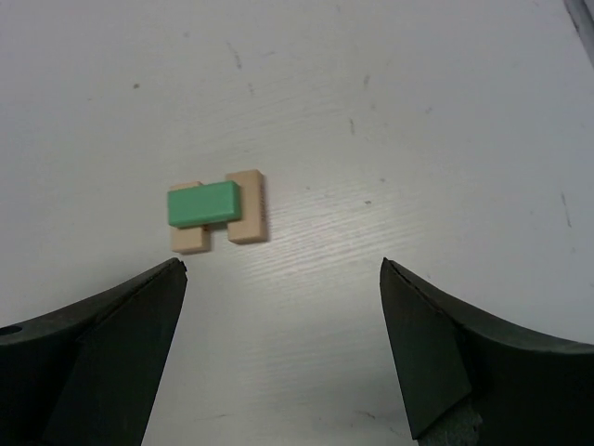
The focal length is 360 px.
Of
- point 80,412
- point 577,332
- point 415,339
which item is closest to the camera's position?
point 80,412

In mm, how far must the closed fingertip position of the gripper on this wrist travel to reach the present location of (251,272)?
164

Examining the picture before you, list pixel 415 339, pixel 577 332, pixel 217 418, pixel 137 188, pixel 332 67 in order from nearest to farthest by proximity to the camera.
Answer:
pixel 415 339
pixel 577 332
pixel 217 418
pixel 332 67
pixel 137 188

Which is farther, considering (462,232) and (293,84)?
(293,84)

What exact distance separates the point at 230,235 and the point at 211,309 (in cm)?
6.6

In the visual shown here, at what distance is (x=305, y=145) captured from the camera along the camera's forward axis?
12.53 inches

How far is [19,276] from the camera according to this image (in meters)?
0.363

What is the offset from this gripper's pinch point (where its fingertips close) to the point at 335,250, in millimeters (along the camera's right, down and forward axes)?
(37, 1, 146)

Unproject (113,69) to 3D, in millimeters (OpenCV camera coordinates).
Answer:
(-196, -170, 383)

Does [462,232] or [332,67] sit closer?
[462,232]

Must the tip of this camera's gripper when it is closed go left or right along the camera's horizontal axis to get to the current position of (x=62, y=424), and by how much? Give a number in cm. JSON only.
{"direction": "left", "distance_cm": 4.2}

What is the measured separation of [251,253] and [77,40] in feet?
1.063

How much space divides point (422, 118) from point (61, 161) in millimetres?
360

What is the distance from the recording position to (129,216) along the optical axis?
1.137 feet

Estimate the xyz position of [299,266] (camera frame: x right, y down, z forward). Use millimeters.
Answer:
(2, 31, 300)

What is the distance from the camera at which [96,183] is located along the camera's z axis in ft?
1.188

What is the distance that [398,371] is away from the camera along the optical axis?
0.410 ft

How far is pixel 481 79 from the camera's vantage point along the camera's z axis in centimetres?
29.4

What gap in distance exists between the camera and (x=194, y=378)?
0.303 metres

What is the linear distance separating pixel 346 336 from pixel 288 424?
0.267ft

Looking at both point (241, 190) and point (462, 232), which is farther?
point (241, 190)

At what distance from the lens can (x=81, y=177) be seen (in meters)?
0.368

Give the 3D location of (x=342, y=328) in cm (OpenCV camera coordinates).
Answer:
(3.6, 7.8, 28.3)

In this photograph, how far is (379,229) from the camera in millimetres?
290

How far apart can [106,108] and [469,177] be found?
357mm

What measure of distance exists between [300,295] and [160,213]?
0.506 feet

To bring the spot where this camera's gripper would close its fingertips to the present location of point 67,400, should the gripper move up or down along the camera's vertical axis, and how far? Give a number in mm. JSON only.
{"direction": "down", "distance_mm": 18}
